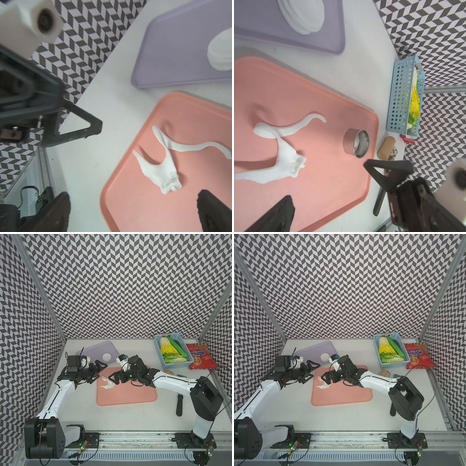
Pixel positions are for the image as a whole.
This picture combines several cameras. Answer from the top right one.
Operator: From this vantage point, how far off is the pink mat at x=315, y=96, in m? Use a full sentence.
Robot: The pink mat at x=315, y=96 is at a depth of 0.270 m.
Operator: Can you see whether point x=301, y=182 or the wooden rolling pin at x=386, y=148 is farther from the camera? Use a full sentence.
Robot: Given point x=301, y=182 and the wooden rolling pin at x=386, y=148, the farther one from the lens is the wooden rolling pin at x=386, y=148.
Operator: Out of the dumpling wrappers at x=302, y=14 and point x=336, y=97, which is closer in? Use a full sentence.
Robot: Of the dumpling wrappers at x=302, y=14 and point x=336, y=97, nearest the camera position is the dumpling wrappers at x=302, y=14.
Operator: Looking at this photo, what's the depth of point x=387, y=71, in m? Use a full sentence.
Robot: In camera coordinates, point x=387, y=71 has a depth of 0.566 m.
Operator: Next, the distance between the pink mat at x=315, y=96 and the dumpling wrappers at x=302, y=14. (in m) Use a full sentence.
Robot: The segment joining the pink mat at x=315, y=96 and the dumpling wrappers at x=302, y=14 has a length of 0.128 m.
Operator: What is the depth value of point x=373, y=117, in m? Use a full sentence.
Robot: Point x=373, y=117 lies at roughly 0.477 m from the camera.
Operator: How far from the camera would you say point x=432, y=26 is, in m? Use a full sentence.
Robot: Seen from the camera, point x=432, y=26 lies at a depth of 0.472 m.
